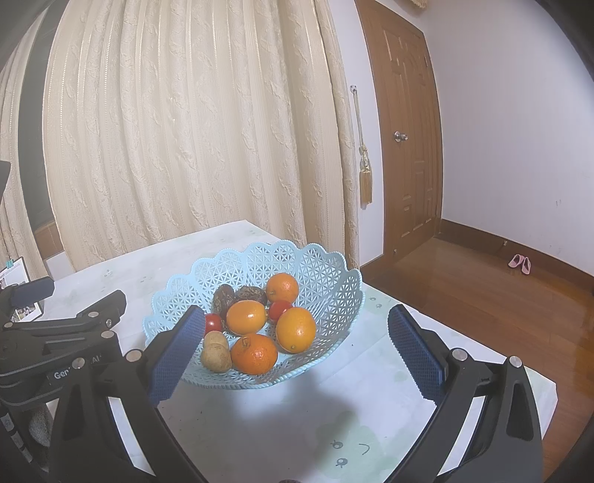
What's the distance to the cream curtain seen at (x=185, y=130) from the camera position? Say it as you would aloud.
five hundred sixty-eight millimetres
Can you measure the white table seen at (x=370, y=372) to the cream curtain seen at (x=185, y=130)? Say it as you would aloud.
seven hundred nineteen millimetres
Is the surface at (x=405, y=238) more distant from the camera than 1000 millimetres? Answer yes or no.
yes
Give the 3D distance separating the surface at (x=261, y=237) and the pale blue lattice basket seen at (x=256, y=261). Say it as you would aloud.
one hundred eighty-one millimetres
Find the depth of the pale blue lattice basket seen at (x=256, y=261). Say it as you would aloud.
three hundred two millimetres
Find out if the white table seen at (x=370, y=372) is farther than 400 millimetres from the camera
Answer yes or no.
no
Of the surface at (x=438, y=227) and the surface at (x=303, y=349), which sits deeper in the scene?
the surface at (x=438, y=227)
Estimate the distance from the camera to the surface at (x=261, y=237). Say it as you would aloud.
four hundred seventy-eight millimetres
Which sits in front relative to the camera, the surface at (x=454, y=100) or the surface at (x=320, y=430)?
the surface at (x=320, y=430)
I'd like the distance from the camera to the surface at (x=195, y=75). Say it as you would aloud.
five hundred ninety-two millimetres
